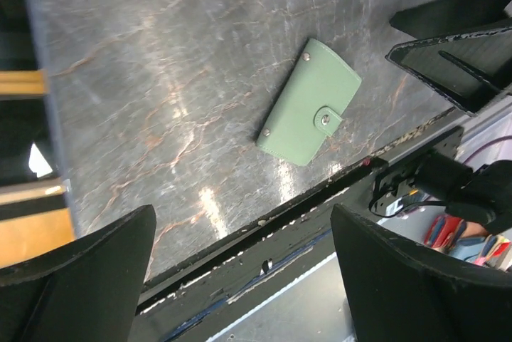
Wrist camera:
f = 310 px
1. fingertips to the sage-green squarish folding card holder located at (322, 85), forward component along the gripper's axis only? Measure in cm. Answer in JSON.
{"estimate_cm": 15}
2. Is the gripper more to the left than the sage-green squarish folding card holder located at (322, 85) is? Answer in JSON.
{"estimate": true}
